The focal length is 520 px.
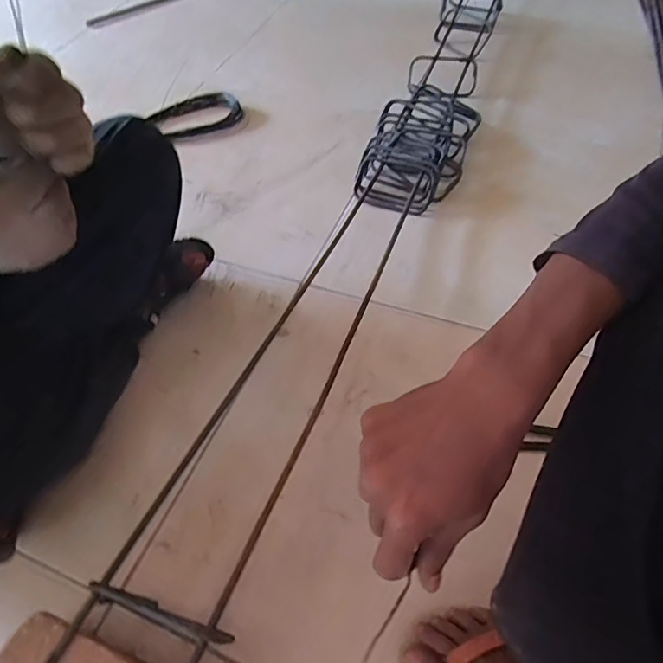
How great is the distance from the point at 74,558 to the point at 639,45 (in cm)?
132.0

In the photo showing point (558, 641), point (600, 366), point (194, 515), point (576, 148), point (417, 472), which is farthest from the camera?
point (576, 148)

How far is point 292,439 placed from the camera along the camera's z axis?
26.65 inches

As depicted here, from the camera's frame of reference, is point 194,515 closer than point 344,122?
Yes

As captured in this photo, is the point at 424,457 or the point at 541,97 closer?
the point at 424,457

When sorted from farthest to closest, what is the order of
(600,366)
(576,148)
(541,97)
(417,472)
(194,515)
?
1. (541,97)
2. (576,148)
3. (194,515)
4. (600,366)
5. (417,472)

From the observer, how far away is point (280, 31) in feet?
4.769

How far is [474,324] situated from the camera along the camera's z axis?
749mm

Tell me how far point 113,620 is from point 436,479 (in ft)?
1.558

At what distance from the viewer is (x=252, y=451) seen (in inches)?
26.38

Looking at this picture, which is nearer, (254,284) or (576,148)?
(254,284)

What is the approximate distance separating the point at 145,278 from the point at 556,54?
951mm

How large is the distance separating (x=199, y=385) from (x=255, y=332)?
11.3cm

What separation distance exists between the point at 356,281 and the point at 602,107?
0.623 meters

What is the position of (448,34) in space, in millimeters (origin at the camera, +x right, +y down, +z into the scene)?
(264, -669, 1176)

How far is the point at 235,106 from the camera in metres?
1.080

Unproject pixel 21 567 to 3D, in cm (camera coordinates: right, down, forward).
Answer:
(-36.2, 27.5, 61.0)

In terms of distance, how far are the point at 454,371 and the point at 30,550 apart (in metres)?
0.587

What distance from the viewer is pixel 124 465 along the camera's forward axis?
0.677 meters

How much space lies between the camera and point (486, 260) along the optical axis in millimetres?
782

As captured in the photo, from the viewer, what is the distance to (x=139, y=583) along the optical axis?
58.5 centimetres

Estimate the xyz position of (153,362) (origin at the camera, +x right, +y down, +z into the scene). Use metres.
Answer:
(-0.259, 0.045, 0.761)

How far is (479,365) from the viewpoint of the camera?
0.290 metres
